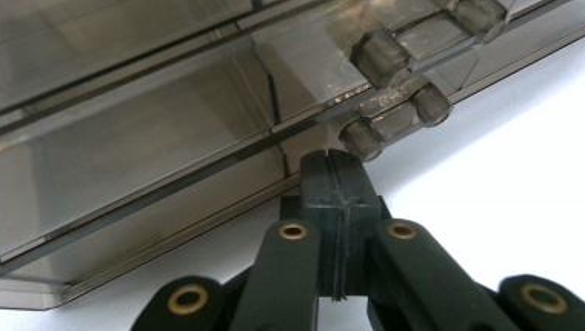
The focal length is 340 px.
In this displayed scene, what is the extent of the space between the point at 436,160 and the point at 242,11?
3.59 inches

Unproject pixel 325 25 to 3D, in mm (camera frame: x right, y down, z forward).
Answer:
(6, -26, 61)

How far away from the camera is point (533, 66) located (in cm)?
13.3

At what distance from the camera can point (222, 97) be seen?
6.4cm

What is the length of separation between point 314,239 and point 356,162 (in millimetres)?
31

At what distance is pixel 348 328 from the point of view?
9.6 cm

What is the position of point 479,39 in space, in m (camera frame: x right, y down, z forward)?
(0.042, -0.028, 0.074)

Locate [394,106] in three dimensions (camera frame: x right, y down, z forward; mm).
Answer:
(32, -18, 103)

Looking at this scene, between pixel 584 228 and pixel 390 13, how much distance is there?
0.318 feet

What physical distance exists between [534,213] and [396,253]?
0.242ft

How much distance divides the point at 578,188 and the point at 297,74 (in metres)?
0.107

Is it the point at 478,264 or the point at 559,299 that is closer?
the point at 559,299

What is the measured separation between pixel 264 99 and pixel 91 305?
8.5 cm

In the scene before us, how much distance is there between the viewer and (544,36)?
12.2 centimetres

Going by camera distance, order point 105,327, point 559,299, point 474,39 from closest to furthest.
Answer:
point 559,299, point 474,39, point 105,327

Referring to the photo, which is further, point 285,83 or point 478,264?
point 478,264

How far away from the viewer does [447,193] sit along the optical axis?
11.2 cm

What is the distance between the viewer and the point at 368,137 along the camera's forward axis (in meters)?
0.092

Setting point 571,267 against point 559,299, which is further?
point 571,267

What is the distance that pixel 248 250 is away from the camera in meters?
0.107

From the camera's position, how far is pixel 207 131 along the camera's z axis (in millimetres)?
70

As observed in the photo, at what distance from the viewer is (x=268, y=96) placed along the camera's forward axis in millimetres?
70

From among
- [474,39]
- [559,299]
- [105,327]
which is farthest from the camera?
[105,327]
